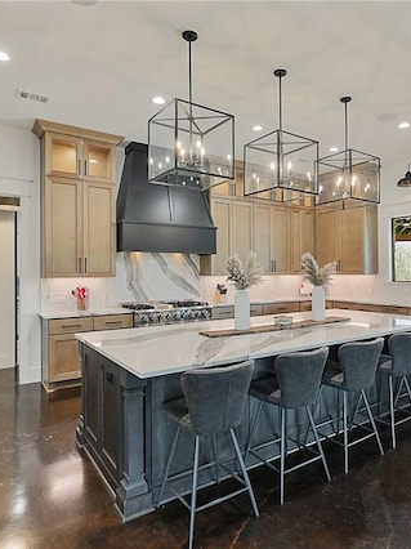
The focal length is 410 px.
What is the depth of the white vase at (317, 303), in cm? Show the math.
Endpoints: (318, 285), (318, 321)
True size ≈ 35.8 cm
Apparent size = 321 - 285 = 36 px
Depth = focal length * true size / apparent size = 410 * 35.8 / 36 = 407.7 cm
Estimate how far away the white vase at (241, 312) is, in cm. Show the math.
Endpoints: (241, 289), (242, 330)
True size ≈ 35.3 cm
Apparent size = sqrt((242 - 241)^2 + (330 - 289)^2) = 41 px
Depth = focal length * true size / apparent size = 410 * 35.3 / 41 = 353.0 cm
